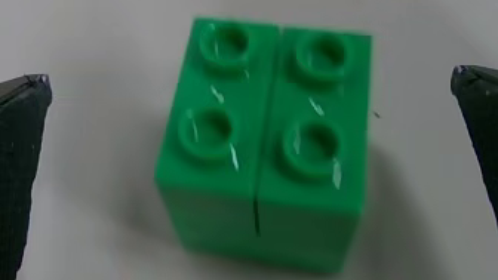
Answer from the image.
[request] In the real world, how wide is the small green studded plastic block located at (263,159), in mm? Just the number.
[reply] 30
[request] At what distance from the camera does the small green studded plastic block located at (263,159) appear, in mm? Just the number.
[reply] 88
